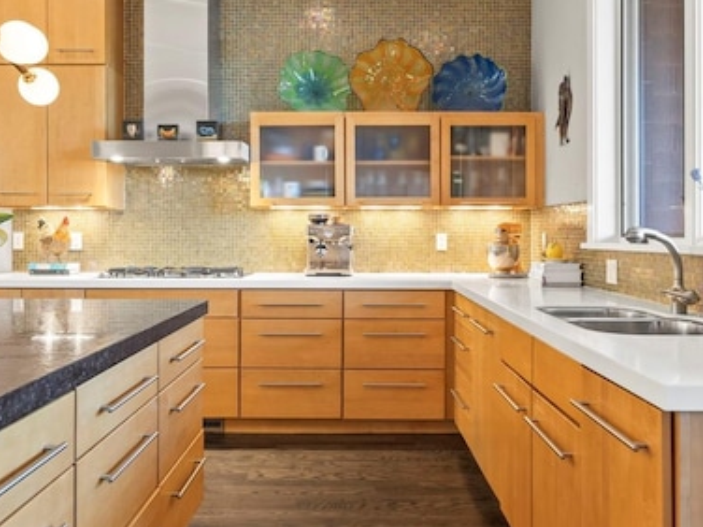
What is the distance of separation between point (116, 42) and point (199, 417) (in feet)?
8.79

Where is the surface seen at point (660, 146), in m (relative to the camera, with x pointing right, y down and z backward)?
(1.26, -0.48, -2.71)

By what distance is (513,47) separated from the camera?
4240 mm

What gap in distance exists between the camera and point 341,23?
4.30m

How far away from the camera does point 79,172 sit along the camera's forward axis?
4.17 metres

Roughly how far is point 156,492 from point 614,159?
230 cm

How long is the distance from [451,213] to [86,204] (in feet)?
7.04

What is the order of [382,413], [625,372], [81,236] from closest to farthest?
1. [625,372]
2. [382,413]
3. [81,236]

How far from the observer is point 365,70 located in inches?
165

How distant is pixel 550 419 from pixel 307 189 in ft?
8.34

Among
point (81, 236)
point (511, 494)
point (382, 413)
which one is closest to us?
point (511, 494)

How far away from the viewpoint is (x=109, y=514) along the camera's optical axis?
168 cm

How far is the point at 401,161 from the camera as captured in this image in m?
4.02

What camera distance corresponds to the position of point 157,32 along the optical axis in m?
4.13

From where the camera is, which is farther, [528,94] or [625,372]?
[528,94]

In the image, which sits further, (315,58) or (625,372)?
(315,58)

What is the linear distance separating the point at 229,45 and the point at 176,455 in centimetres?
287

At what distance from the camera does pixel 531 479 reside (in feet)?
6.71

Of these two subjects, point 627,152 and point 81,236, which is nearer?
point 627,152

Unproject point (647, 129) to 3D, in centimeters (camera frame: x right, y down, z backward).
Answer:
(127, -57, -284)

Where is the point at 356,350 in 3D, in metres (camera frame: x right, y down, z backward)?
(0.03, 0.47, -3.80)

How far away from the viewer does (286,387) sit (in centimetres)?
383

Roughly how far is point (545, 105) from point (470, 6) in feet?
2.78
